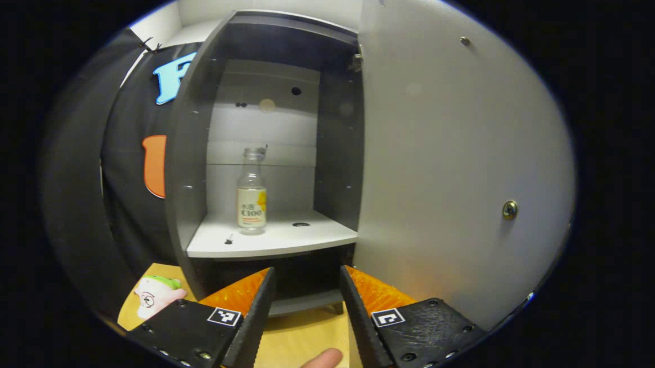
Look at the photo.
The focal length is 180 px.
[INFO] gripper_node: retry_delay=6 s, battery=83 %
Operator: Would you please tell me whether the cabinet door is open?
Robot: Yes, the cabinet door is open.
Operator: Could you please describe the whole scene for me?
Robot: A clear bottle with a printed label stands on a white shelf inside an open grey cabinet. To the left, a blue and an orange letter-like shape are attached to a dark surface, and a pink and green item rests on a wooden surface below. The two orange-tipped jaws of a gripper reach in from the bottom of the view.
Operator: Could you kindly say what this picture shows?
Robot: The picture shows a gripper in front of an open grey cabinet with a clear labelled bottle on its shelf.
Operator: Can you tell how much farther the camera is from the bottle @ <251, 192> than from the spot at <429, 252>? Use millimeters. Format: JSON
Robot: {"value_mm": 95}
Operator: Is it more than 300 mm from the camera to the spot at <253, 135>? Format: JSON
Robot: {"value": true}
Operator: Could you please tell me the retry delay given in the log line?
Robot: 6 s
Operator: which of the cabinet @ <270, 154> and the shelf @ <276, 239> does the camera see from farther away
Format: JSON
Robot: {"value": "cabinet"}
